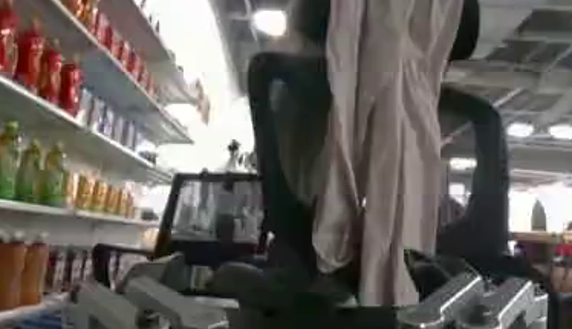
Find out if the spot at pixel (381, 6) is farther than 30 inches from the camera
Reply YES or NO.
NO
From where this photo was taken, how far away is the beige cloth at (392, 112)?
18.3 inches
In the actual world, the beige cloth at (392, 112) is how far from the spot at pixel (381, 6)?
4.4 inches
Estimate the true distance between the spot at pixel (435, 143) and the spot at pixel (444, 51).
4.0 inches
